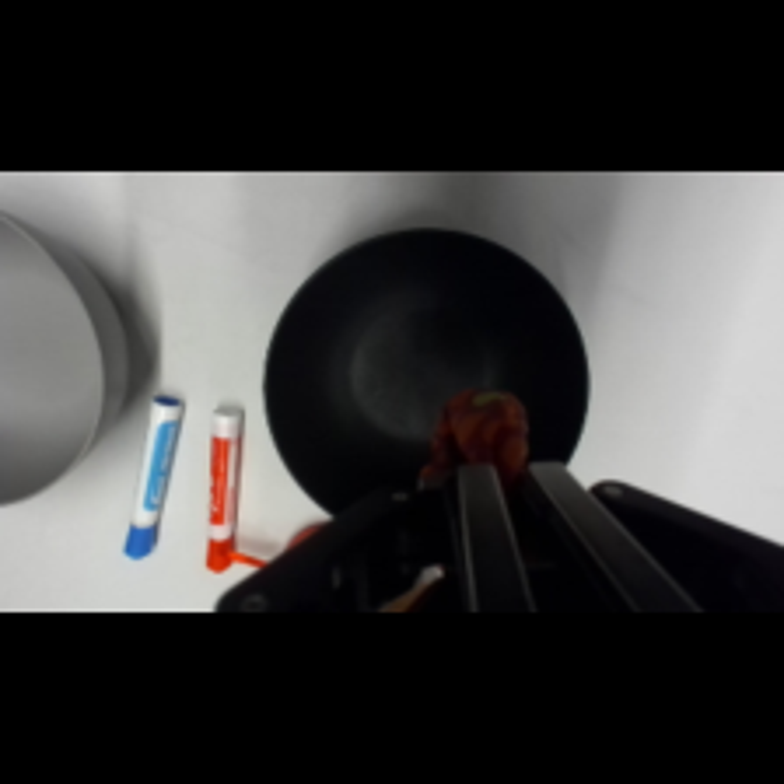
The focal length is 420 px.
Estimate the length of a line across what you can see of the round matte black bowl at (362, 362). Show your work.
Actual size ≈ 17.0 cm
Edges: (268, 395), (575, 326)
Size in the image = sqrt((575 - 268)^2 + (395 - 326)^2) = 315 px
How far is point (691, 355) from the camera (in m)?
0.29
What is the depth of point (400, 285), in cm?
26.8
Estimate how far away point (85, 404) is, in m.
0.29
